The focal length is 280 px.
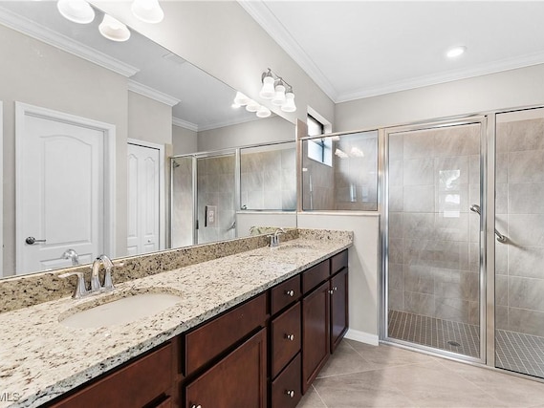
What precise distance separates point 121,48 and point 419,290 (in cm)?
327

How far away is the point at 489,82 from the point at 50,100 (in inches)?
146

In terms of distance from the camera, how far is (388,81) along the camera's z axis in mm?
3282

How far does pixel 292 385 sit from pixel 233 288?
749mm

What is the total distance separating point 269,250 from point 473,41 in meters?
2.58

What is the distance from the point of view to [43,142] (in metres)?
0.90

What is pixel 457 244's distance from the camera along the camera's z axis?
9.43 ft

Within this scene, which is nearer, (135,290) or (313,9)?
(135,290)

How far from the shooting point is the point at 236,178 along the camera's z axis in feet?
6.73

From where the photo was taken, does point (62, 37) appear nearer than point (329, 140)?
Yes

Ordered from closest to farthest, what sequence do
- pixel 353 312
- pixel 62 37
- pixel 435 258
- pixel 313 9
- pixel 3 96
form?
1. pixel 3 96
2. pixel 62 37
3. pixel 313 9
4. pixel 353 312
5. pixel 435 258

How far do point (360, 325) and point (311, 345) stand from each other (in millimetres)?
977

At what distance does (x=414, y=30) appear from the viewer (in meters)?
2.39

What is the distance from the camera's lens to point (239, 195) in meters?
2.07

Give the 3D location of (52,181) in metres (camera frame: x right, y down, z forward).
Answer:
(-0.77, -0.08, 0.93)

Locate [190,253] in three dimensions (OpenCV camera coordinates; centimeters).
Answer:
(-46, 28, 154)

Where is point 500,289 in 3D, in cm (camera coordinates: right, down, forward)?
(207, 78, 264)

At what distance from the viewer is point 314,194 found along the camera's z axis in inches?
112

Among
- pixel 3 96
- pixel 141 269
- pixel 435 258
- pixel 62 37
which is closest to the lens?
pixel 3 96

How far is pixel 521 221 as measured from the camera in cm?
263

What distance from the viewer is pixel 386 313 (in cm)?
249

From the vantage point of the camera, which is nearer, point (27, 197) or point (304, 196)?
point (27, 197)

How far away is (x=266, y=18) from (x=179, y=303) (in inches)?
86.5
